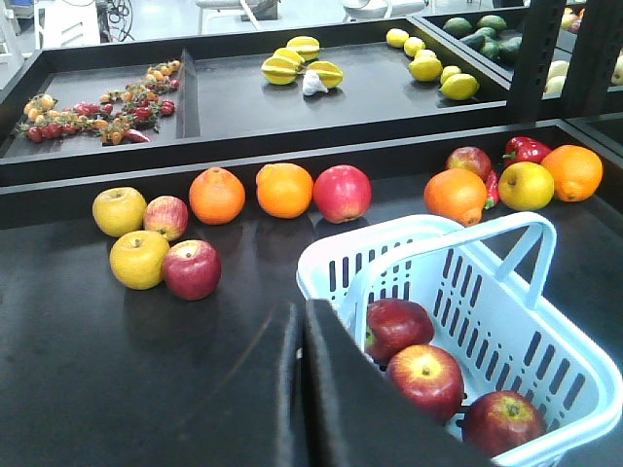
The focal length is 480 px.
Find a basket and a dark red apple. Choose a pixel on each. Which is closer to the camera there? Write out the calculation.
Basket: pixel (509, 338), depth ≈ 47.7 cm
Dark red apple: pixel (399, 323), depth ≈ 52.6 cm
Compare the depths: 47.7 < 52.6
Answer: basket
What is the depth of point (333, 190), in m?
0.75
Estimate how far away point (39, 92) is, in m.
1.31
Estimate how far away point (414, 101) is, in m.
1.19
